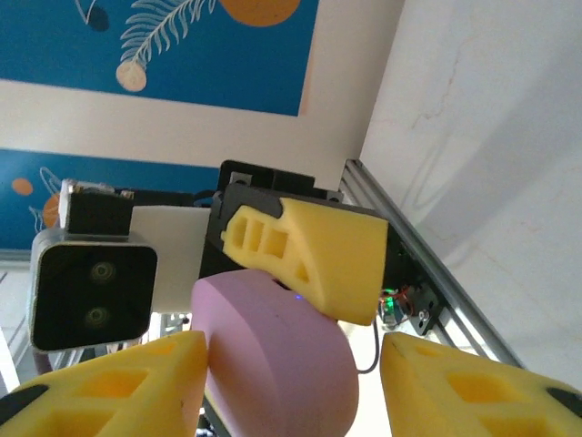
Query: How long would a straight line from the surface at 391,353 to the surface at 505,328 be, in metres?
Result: 0.335 m
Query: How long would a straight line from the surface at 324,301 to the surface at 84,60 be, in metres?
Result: 0.684 m
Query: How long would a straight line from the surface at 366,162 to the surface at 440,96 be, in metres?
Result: 0.227 m
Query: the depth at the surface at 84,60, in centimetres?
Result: 59.5 cm
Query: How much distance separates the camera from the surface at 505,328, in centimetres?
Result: 35.0 cm
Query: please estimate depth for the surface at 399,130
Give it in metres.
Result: 0.572 m
